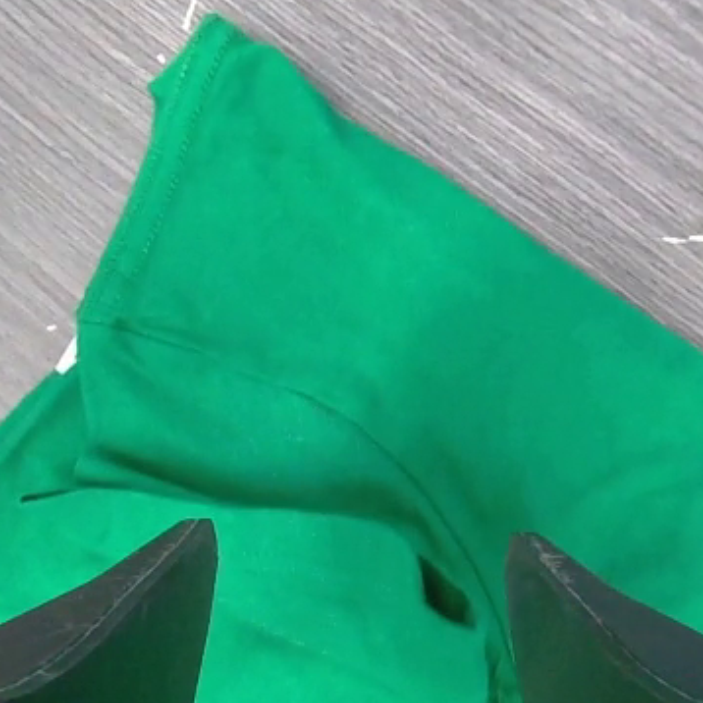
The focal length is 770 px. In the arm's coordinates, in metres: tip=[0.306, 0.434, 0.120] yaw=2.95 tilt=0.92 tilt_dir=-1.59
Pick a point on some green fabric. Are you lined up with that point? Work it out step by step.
Green fabric: at (328, 379)
Going straight down, the gripper lands at: (427, 521)
Offset right in the picture ≈ -0.031 m
Offset up in the picture ≈ 0.045 m
Picture right, in the arm's axes = (cos(yaw), sin(yaw)) = (cos(2.95), sin(2.95)) = (-0.982, 0.190)
Picture up, in the arm's axes = (-sin(yaw), cos(yaw)) = (-0.190, -0.982)
Move = offset right × picture right + offset up × picture up = -0.031 × (-0.982, 0.190) + 0.045 × (-0.190, -0.982) = (0.022, -0.050) m
Target = tip + move = (0.306, 0.434) + (0.022, -0.050) = (0.328, 0.384) m
Distance to move = √(0.022² + (-0.050)²) = 0.055 m
Lined up (within 0.02 m)? 0.055 ≥ 0.02, so no
